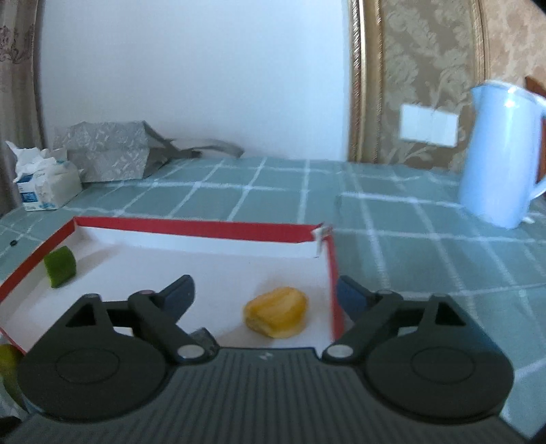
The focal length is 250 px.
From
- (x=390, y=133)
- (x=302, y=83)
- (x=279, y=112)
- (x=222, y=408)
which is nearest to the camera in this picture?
(x=222, y=408)

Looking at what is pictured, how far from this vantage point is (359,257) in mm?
252

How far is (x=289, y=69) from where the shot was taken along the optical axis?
0.60 m

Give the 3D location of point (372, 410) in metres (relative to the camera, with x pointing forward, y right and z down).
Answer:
(0.036, 0.021, 0.038)

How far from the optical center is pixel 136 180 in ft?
1.53

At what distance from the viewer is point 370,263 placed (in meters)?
0.24

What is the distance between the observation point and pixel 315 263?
23.8cm

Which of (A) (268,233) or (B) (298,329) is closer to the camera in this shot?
(B) (298,329)

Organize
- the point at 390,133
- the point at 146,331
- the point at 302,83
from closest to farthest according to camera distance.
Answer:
the point at 146,331, the point at 390,133, the point at 302,83

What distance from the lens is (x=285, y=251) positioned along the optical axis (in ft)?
0.81

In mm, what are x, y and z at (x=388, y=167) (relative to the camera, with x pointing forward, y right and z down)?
(513, 274, -111)

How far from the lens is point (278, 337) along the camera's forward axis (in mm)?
167

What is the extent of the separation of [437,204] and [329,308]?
302mm

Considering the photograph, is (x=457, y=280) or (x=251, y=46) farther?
(x=251, y=46)

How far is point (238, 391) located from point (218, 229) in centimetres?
21.7

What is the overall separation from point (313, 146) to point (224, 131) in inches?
10.22

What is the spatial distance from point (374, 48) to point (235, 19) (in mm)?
378

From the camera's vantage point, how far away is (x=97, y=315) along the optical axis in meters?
0.07

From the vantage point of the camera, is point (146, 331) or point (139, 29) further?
point (139, 29)

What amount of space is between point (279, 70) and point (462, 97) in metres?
0.50

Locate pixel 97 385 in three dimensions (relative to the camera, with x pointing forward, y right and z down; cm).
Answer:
(3.7, -3.7, 3.7)

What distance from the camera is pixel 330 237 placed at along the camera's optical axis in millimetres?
222

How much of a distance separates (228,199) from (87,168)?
1.142ft
